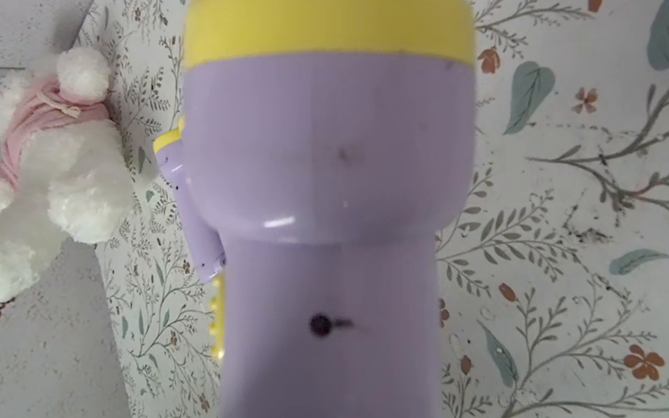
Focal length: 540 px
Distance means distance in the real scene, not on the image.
Compute the norm of the vector from pixel (287, 318) to pixel (278, 378). Tell me briefly.

Looks like 0.8 cm.

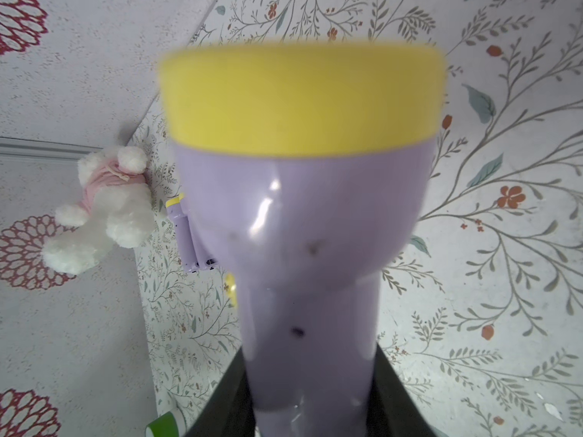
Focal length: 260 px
Compute the norm of the vector from pixel (182, 398) to pixel (59, 308). Tell me briefly.

Looks like 37.0 cm.

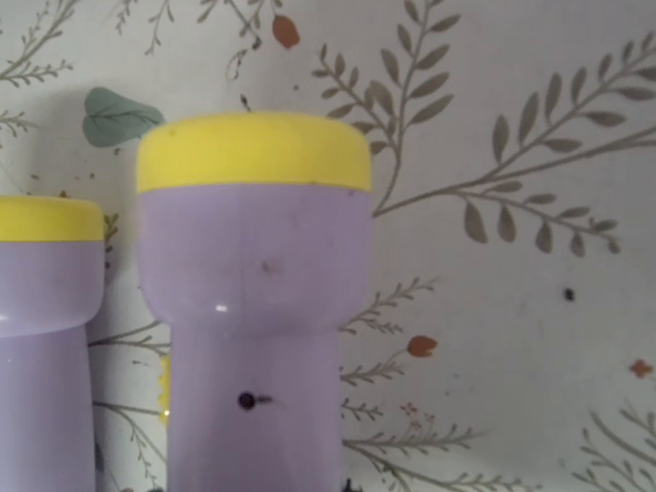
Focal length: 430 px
Compute the norm of the vector from pixel (54, 255) to pixel (30, 141). Tell me briefly.

Looks like 6.1 cm.

